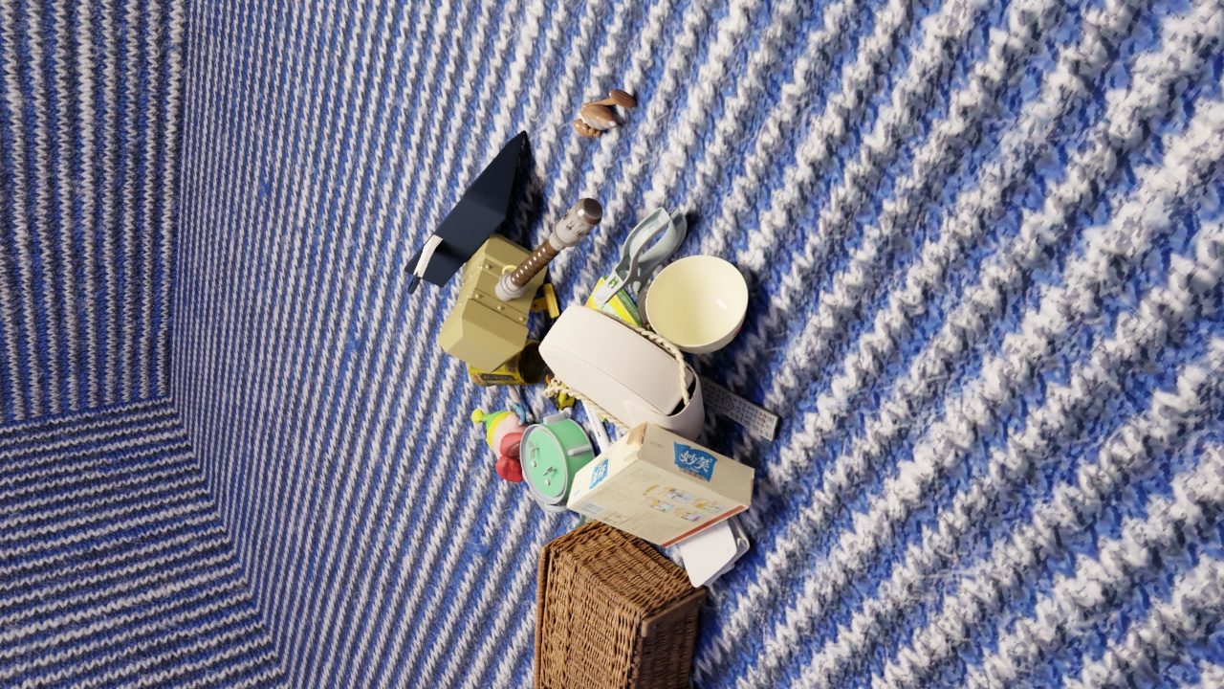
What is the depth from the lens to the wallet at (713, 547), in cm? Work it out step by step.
Edge pixels: (684, 568), (747, 537)
True size across the line of sight: about 8.9 cm
Apparent size = sqrt((747 - 684)^2 + (568 - 537)^2) = 70 px
Focal length: about 880 px
Depth = focal length * true size / apparent size = 880 * 8.9 / 70 = 111.9 cm
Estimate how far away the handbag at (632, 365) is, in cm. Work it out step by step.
Edge pixels: (552, 325), (703, 425)
True size across the line of sight: about 22.1 cm
Apparent size = sqrt((703 - 552)^2 + (425 - 325)^2) = 181 px
Depth = focal length * true size / apparent size = 880 * 22.1 / 181 = 107.4 cm
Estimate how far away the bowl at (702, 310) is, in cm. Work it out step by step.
Edge pixels: (644, 304), (748, 304)
True size across the line of sight: about 12.3 cm
Apparent size = 748 - 644 = 104 px
Depth = focal length * true size / apparent size = 880 * 12.3 / 104 = 104.1 cm
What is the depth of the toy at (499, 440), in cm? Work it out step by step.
Edge pixels: (479, 408), (515, 482)
True size across the line of sight: about 13.3 cm
Apparent size = sqrt((515 - 479)^2 + (482 - 408)^2) = 82 px
Depth = focal length * true size / apparent size = 880 * 13.3 / 82 = 142.7 cm
